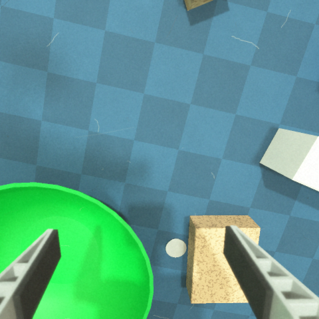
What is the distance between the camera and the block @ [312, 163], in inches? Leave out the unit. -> 7.3
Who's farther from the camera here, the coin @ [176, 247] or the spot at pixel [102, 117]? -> coin @ [176, 247]
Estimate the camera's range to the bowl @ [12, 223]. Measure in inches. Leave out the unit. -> 8.7
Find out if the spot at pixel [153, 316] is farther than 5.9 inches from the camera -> yes
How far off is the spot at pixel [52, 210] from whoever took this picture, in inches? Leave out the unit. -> 8.9
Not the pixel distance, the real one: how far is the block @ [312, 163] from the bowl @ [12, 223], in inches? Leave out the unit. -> 10.3
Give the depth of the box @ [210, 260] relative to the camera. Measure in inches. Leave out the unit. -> 9.1
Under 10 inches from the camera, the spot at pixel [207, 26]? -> yes
